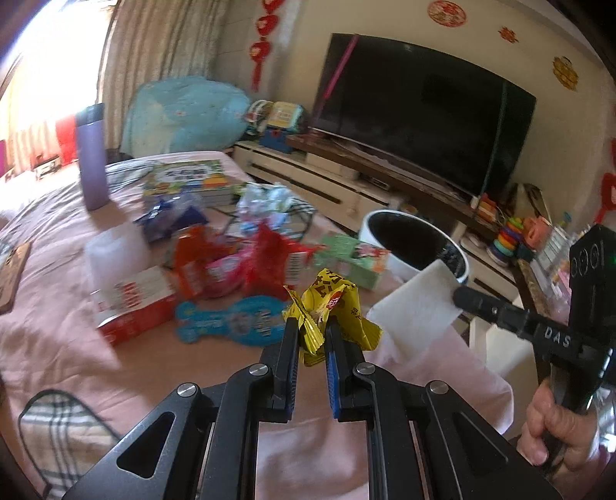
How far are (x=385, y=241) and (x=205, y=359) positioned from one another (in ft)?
1.383

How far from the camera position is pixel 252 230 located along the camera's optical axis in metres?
0.308

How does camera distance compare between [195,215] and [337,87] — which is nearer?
[195,215]

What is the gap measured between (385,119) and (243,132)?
1.007m

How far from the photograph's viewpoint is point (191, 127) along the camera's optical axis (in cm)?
126.2

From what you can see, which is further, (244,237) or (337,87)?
(337,87)

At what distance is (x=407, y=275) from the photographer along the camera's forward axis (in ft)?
1.079

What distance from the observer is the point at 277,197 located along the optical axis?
1.066ft

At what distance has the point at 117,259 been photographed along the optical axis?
0.651 ft

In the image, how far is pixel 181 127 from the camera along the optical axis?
1.222 meters

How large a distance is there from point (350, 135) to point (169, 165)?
114.2 cm

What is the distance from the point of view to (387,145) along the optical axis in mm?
1186

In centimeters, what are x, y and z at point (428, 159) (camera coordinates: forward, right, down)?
(109.2, 63.5, -56.5)

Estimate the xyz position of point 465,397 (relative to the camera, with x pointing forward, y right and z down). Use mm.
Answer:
(195, 173, 150)

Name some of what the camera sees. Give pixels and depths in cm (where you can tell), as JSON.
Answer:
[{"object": "blue card", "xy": [231, 319], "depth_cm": 20.2}, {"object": "white sheet", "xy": [416, 311], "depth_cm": 17.9}, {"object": "television", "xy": [423, 115], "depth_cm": 98.9}, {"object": "purple bottle", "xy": [92, 158]}, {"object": "pink-covered table", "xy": [77, 365]}, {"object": "bin", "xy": [457, 265], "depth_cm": 36.4}]

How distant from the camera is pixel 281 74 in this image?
1405 mm

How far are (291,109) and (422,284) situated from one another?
155.0 centimetres

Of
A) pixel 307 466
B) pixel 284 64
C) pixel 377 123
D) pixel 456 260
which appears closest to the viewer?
pixel 307 466
